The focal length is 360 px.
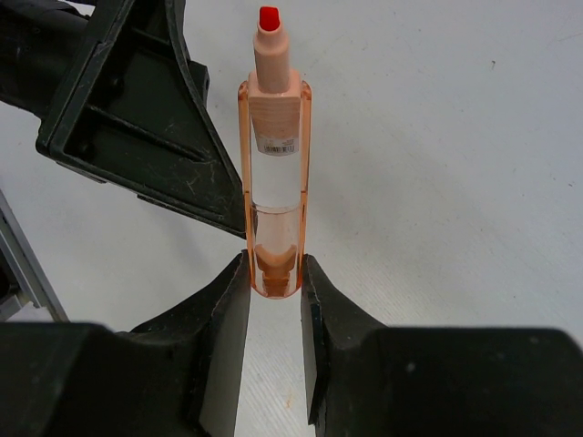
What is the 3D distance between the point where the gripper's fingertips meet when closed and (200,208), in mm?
40

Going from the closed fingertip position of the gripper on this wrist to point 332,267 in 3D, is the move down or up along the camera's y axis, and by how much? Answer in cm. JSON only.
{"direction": "down", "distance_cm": 2.6}

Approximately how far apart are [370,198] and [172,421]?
1.072ft

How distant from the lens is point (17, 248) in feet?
1.32

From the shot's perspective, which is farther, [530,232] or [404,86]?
[404,86]

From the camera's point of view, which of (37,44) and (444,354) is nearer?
(444,354)

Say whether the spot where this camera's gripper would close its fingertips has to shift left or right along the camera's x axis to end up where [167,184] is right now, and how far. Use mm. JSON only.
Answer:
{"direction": "left", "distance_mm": 47}

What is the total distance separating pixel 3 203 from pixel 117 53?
1.286 feet

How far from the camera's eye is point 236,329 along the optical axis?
10.4cm

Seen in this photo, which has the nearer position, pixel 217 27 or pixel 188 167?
pixel 188 167

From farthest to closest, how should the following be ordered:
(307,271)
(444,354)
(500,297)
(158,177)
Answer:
(500,297) → (158,177) → (307,271) → (444,354)

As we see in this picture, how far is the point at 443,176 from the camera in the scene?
0.36 m

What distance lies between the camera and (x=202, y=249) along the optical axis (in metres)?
0.37

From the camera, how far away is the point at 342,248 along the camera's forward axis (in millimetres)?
356

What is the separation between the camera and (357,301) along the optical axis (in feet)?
1.12

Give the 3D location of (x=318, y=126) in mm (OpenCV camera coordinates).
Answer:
(29, -107, 391)

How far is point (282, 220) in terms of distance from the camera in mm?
133

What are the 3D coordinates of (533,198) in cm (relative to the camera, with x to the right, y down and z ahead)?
(23.6, -2.5, 34.4)

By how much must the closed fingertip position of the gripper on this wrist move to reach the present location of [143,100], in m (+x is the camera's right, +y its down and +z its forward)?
(-0.057, -0.069, 0.001)

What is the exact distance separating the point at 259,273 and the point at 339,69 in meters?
0.34

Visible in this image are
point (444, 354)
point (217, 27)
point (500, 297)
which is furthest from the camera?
point (217, 27)

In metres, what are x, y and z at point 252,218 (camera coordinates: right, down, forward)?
(-0.015, -0.002, 0.134)

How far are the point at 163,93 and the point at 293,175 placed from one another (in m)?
0.07

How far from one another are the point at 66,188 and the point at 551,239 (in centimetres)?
51.7

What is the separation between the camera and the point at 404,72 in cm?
39.3

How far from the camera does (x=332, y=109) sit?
39.3cm

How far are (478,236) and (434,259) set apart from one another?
0.161ft
